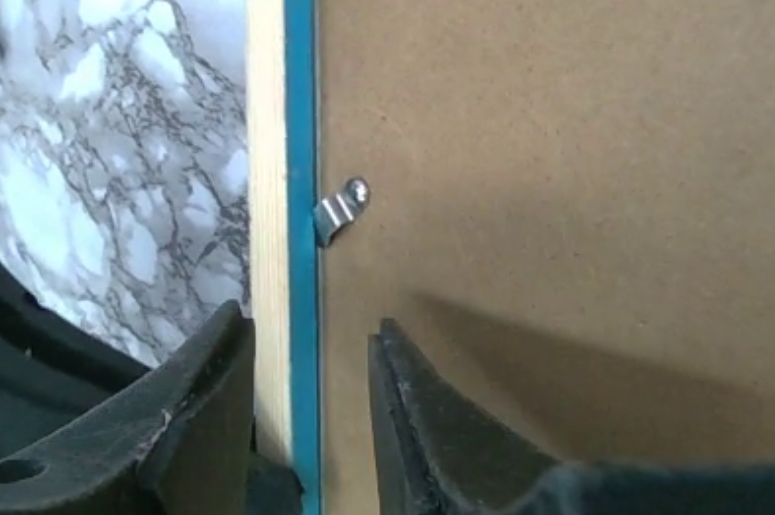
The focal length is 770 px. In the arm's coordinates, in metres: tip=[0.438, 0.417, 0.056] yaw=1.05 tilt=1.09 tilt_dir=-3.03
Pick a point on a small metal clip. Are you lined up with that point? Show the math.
Small metal clip: pixel (343, 207)
Going straight down, the gripper lands at: (402, 321)
Error right in the image ≈ -0.016 m
Error up in the image ≈ 0.024 m
Image right, in the arm's axes = (cos(yaw), sin(yaw)) = (cos(1.05), sin(1.05)) = (0.498, 0.867)
Image up, in the arm's axes = (-sin(yaw), cos(yaw)) = (-0.867, 0.498)
Move = error right * image right + error up * image up = -0.016 * (0.498, 0.867) + 0.024 * (-0.867, 0.498) = (-0.029, -0.002) m
New position = tip + move = (0.438, 0.417) + (-0.029, -0.002) = (0.409, 0.415) m
Distance to move = sqrt((-0.029)^2 + (-0.002)^2) = 0.029 m
Lined up (within 0.02 m)? 0.029 >= 0.02, so no
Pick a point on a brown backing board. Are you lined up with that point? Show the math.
Brown backing board: pixel (640, 4)
Going straight down, the gripper lands at: (402, 321)
Error right in the image ≈ 0.055 m
Error up in the image ≈ 0.057 m
Image right, in the arm's axes = (cos(yaw), sin(yaw)) = (cos(1.05), sin(1.05)) = (0.498, 0.867)
Image up, in the arm's axes = (-sin(yaw), cos(yaw)) = (-0.867, 0.498)
Move = error right * image right + error up * image up = 0.055 * (0.498, 0.867) + 0.057 * (-0.867, 0.498) = (-0.022, 0.076) m
New position = tip + move = (0.438, 0.417) + (-0.022, 0.076) = (0.416, 0.493) m
Distance to move = sqrt((-0.022)^2 + 0.076^2) = 0.079 m
Lined up (within 0.02 m)? 0.079 >= 0.02, so no
